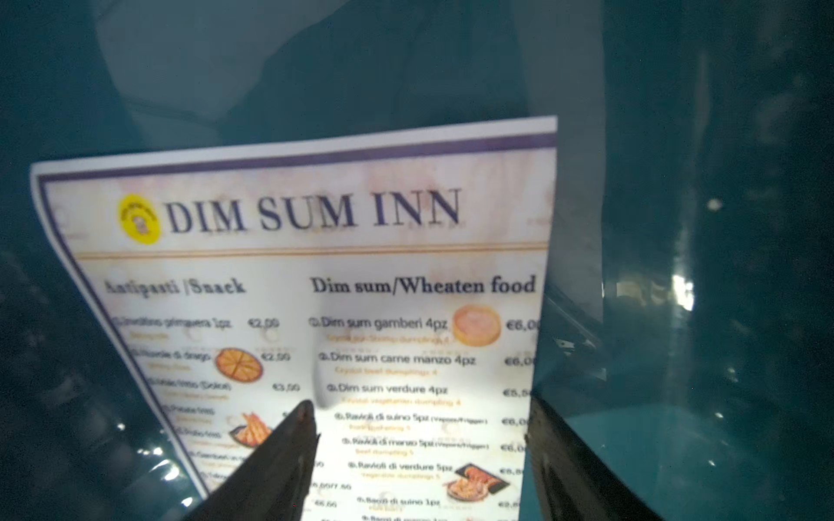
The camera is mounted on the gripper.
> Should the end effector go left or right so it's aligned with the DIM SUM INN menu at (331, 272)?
left
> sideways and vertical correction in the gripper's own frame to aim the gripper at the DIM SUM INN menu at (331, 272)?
left 0.025 m and up 0.048 m
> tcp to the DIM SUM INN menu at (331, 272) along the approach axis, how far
0.006 m
